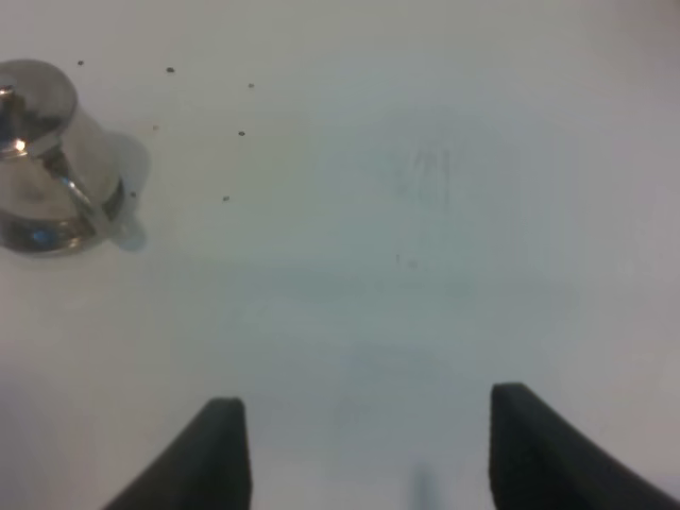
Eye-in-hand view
Of the surface at (436, 441) and the surface at (357, 64), the one farther from the camera is the surface at (357, 64).
The actual distance between the surface at (35, 408) and the surface at (357, 64) is close to 39.7 centimetres.
The camera is separated from the surface at (318, 472) by 37.9 centimetres.
The surface at (483, 191) lies at roughly 51.8 centimetres from the camera.
The camera's distance to the surface at (35, 408) comes out to 38.0 centimetres.
Of the surface at (98, 362) and the surface at (184, 123), the one nearer the lens is the surface at (98, 362).
